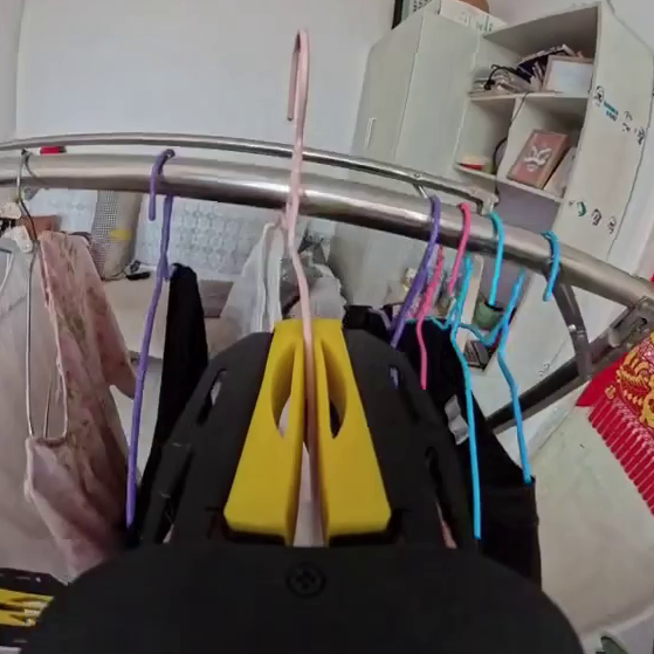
The distance between the lens and the point at (212, 503) is 6.0 centimetres.
Of the two, the point at (227, 466) and the point at (535, 445), the farther is the point at (535, 445).
The distance from the camera to the point at (274, 460) is 7.0 centimetres.
The camera is separated from the point at (576, 226) by 79.8 centimetres.
